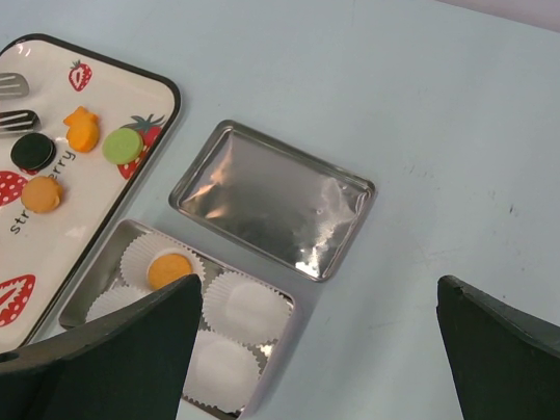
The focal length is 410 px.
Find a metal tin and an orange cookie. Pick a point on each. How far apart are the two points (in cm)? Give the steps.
Metal tin: at (291, 206), depth: about 42.1 cm
Orange cookie: at (168, 268), depth: about 39.9 cm
Gap in the image plane: about 13.5 cm
Depth gap = 42.1 - 39.9 = 2.2 cm
Total distance = sqrt(gap in the image plane^2 + depth gap^2) = sqrt(13.5^2 + 2.2^2) = 13.7 cm
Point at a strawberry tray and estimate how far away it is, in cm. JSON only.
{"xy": [37, 253], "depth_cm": 42.5}
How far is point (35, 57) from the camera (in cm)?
50.9
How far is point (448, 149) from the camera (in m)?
0.427
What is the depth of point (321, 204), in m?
0.419
